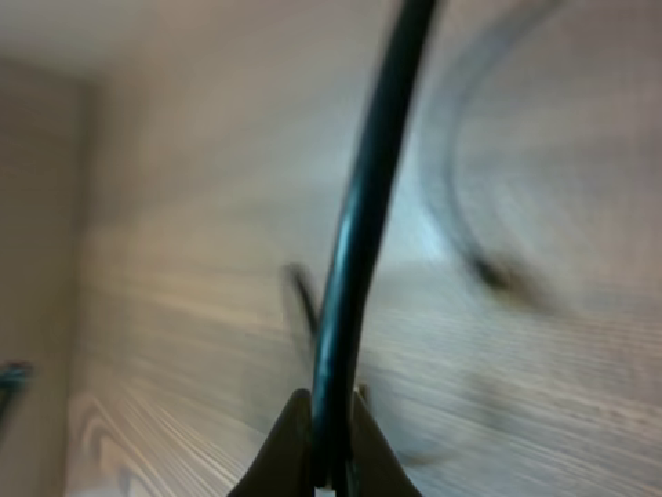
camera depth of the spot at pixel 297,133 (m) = 0.360
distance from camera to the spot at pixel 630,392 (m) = 0.186
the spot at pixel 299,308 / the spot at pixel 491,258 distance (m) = 0.161
